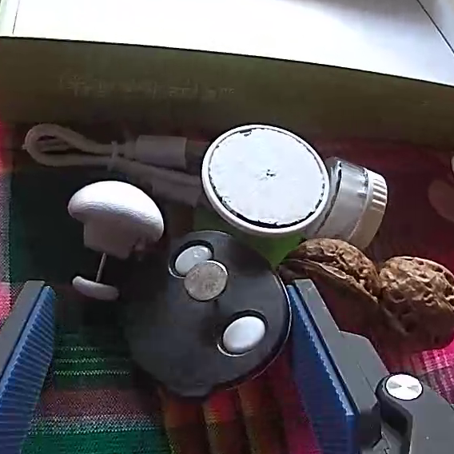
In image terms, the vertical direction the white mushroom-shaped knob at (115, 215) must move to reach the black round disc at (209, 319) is down.
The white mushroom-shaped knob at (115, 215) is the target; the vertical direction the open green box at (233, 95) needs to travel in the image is down.
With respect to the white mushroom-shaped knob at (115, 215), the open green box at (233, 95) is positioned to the right in the frame.
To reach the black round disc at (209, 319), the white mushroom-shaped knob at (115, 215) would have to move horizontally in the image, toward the right.
